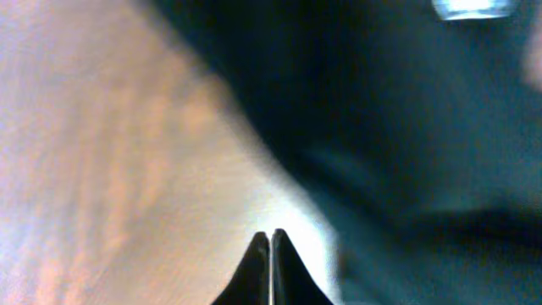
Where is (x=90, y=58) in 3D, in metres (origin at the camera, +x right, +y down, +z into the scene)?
(-0.102, -0.053, 0.156)

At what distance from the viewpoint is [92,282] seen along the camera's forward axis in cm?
20.3

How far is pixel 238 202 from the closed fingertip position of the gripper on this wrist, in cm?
7.1

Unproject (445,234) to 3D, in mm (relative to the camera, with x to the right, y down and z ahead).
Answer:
(93, 44, 143)

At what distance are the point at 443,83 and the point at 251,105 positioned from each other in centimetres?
9.2

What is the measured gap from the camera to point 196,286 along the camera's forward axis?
0.611ft

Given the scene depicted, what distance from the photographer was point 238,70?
143 mm

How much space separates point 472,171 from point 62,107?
23.2cm

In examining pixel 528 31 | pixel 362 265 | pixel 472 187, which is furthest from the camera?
pixel 362 265

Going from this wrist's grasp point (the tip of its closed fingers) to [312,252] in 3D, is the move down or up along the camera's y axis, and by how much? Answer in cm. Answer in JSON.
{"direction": "down", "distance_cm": 2.5}

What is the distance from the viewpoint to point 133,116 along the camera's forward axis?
16.1cm

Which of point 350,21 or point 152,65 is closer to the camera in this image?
point 350,21

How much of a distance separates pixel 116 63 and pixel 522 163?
0.700ft

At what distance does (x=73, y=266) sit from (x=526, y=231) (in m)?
0.285

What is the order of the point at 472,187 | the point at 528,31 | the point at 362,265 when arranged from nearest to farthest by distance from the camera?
1. the point at 528,31
2. the point at 472,187
3. the point at 362,265

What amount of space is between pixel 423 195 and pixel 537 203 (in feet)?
0.165

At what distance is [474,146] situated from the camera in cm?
13.0

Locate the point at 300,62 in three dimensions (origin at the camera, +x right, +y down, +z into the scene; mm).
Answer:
(16, -44, 135)

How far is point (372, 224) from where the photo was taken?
0.493 ft

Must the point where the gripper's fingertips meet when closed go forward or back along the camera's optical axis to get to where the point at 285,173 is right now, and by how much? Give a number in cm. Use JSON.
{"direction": "forward", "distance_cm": 5.8}

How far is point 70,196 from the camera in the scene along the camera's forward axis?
18.5 centimetres

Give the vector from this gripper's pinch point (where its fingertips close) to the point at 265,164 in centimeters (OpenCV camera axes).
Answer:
(-0.1, -2.7, 5.9)

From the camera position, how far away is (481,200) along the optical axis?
0.135m

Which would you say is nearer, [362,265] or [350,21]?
[350,21]

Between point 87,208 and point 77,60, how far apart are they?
96 millimetres

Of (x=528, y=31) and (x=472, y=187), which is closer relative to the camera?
(x=528, y=31)

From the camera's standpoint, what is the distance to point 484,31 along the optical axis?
117mm
